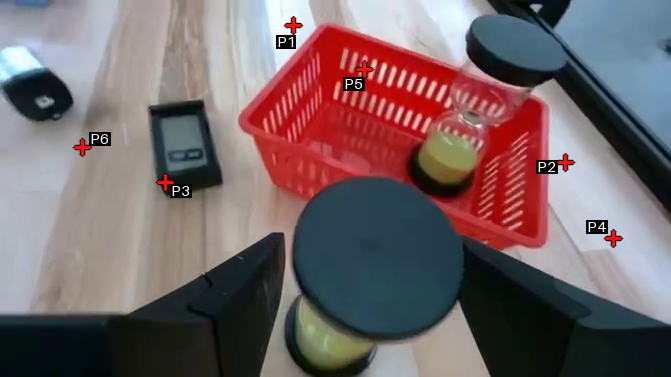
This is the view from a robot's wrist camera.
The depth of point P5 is 0.24 m.
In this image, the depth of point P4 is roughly 0.23 m.
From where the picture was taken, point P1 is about 0.32 m away.
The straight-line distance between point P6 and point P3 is 0.07 m.
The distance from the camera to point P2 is 0.27 m.
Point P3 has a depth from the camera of 0.19 m.
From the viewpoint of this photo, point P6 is 0.21 m away.
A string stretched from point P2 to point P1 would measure 0.27 m.
